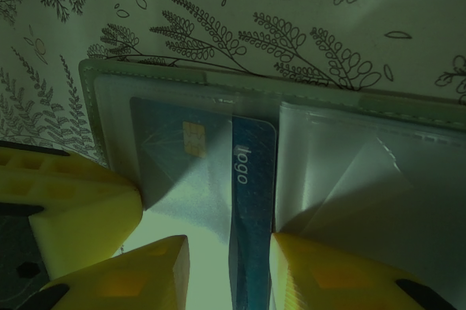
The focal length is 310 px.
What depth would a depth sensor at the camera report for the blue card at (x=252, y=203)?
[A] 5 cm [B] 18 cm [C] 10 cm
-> C
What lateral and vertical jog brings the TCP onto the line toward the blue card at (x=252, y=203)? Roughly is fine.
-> 1 cm to the right and 1 cm up.
